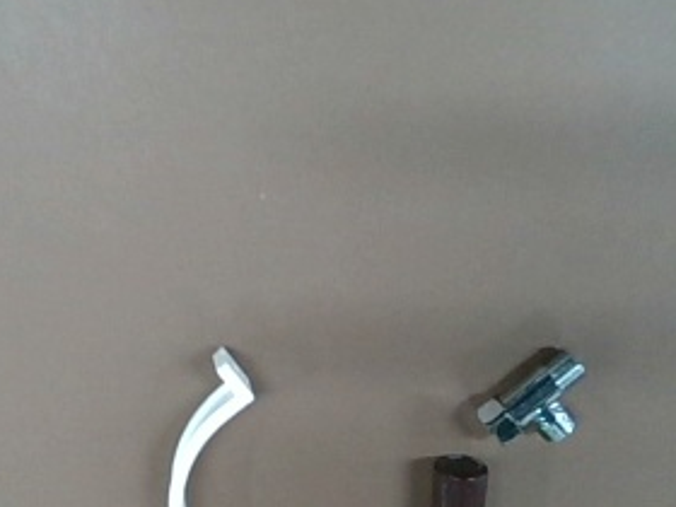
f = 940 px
the point at column 440, row 249 depth (from camera): 49.7 cm.
the point at column 529, row 358 ↔ the point at column 146, row 211 distance: 21.9 cm.
depth at the point at column 66, row 179: 46.8 cm.
measured depth of the point at column 32, row 414: 49.1 cm.
range to the point at column 561, row 399: 52.2 cm.
camera range to the point at column 146, row 211: 47.6 cm.
viewer distance to the point at column 529, row 358: 51.5 cm.
the point at column 667, row 474 distance from viewpoint: 53.9 cm.
